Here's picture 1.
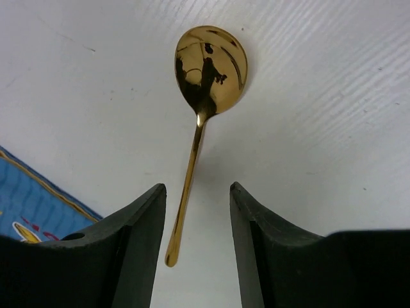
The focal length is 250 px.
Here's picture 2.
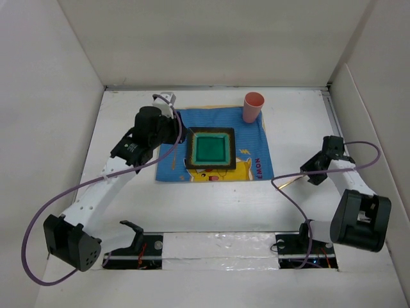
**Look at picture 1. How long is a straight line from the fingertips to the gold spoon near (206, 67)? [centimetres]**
The gap between the jaw tips and the gold spoon near (206, 67) is about 6.8 cm.

